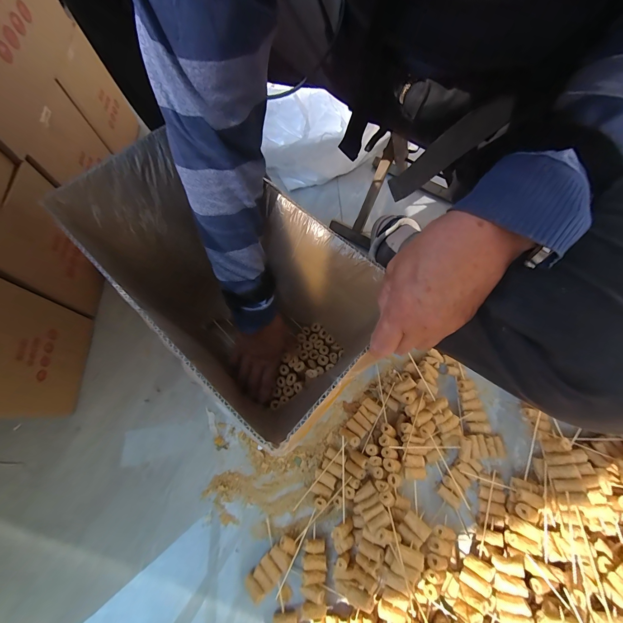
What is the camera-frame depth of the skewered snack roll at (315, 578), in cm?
44.9
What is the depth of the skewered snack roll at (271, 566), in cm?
45.1
